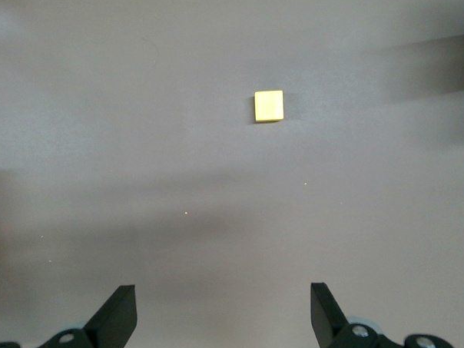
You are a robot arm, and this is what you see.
The axial distance from the jaws to the yellow block is 369 mm.
Aligning the claw with the yellow block in the gripper's own frame takes 59 mm to the right and 150 mm up.
